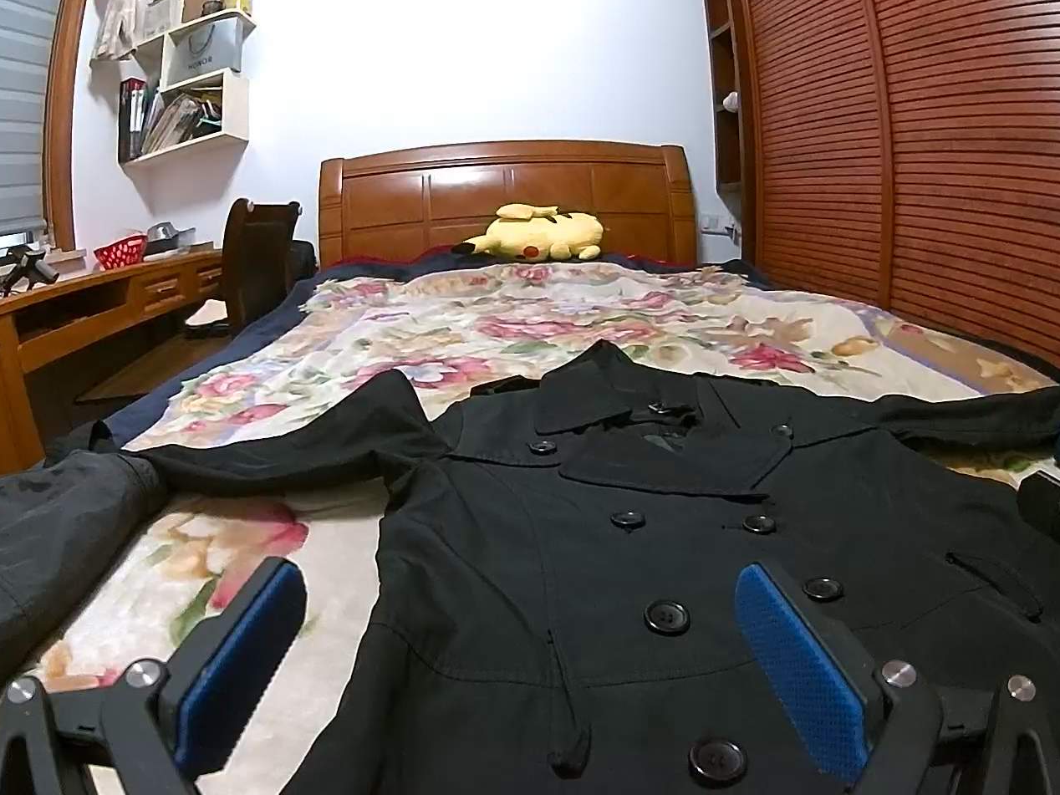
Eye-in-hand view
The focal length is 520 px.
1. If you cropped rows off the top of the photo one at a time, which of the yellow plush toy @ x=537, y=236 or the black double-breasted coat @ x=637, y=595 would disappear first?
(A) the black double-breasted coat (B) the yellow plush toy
B
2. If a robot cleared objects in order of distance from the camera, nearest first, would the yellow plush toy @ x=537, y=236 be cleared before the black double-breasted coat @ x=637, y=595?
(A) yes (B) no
B
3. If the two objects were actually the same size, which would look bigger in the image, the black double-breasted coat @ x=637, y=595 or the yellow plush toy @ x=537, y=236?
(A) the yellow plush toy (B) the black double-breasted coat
B
